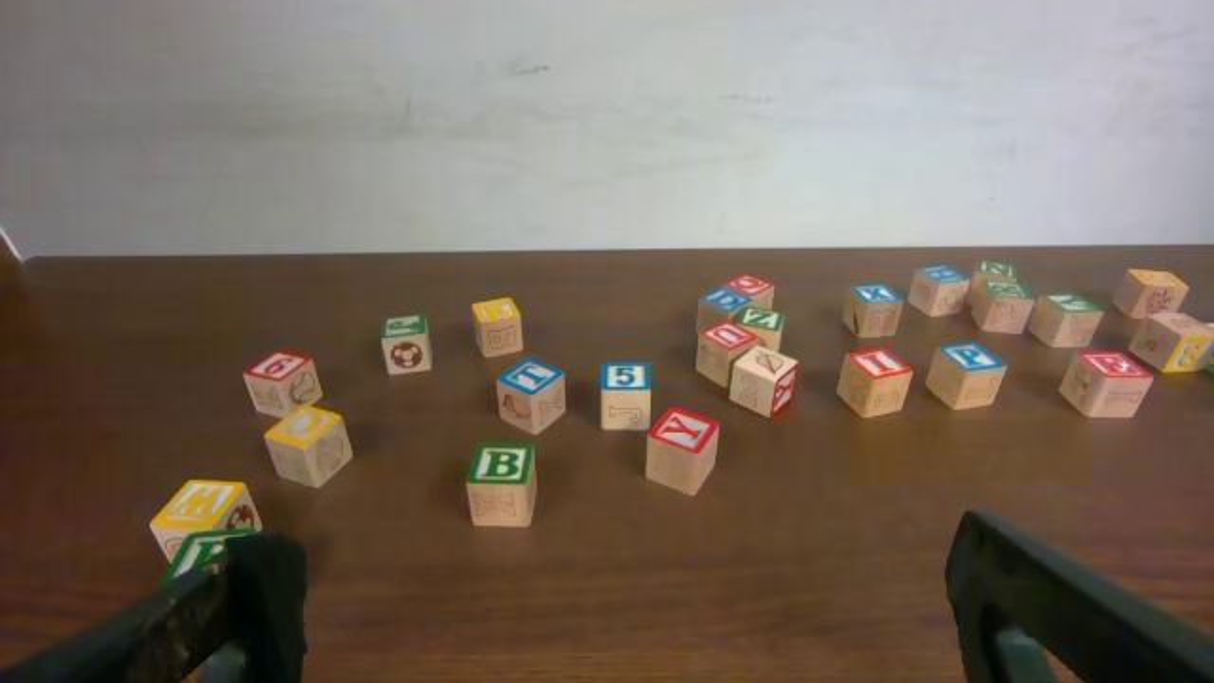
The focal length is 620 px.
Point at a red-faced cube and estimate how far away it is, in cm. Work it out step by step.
Position in the image: (1106, 382)
Endpoints: (1089, 417), (1120, 354)
Span in the image = sqrt((1120 - 1089)^2 + (417 - 354)^2) = 70 px
Physical span ≈ 4.5 cm
Depth = focal length * physical span / span in the image = 620 * 4.5 / 70 = 39.9 cm
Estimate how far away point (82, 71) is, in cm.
52.6
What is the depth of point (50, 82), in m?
0.530
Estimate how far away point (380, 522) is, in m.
0.316
